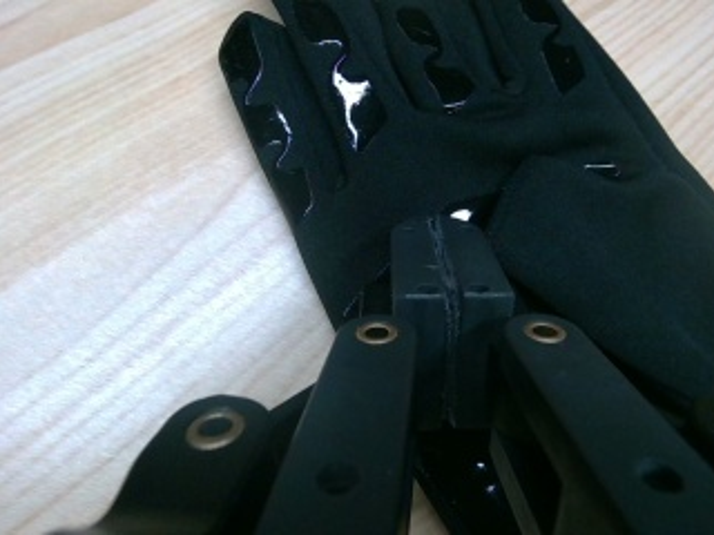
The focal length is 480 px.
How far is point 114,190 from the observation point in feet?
0.397

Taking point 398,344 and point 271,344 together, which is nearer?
point 398,344

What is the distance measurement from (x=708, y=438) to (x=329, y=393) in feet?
0.151

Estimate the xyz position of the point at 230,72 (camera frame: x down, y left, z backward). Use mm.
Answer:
(-47, 30, -119)

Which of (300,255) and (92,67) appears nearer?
(300,255)

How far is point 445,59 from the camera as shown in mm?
123

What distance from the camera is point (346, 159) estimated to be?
0.347 ft

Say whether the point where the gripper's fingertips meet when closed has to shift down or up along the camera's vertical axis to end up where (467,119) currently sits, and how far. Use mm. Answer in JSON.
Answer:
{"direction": "up", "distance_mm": 42}

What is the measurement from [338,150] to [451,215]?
0.095 feet

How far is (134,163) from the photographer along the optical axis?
0.406 feet

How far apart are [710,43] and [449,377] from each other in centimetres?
15.1

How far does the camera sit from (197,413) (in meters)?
0.064

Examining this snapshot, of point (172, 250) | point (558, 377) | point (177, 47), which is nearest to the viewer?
point (558, 377)

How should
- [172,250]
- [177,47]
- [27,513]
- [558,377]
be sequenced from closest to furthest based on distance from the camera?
[558,377], [27,513], [172,250], [177,47]

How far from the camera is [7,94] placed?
5.09 inches

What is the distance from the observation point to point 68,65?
5.26 inches

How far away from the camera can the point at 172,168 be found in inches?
4.87

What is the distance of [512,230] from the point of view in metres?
0.103

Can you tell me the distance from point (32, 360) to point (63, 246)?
26mm

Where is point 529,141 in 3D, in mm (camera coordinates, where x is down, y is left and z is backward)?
(-31, -42, -114)

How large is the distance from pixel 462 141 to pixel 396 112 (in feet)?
0.055

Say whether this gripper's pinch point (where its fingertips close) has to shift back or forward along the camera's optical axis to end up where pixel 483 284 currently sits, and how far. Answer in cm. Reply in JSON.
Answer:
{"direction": "back", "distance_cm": 2.9}

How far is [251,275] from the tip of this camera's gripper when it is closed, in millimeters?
45

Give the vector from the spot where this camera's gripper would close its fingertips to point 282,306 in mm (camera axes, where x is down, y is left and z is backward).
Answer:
(2, 37, -1)

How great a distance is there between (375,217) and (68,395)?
0.240 ft

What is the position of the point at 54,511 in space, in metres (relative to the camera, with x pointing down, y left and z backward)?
(0.046, 0.057, -0.096)

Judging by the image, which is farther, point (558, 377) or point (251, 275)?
point (251, 275)
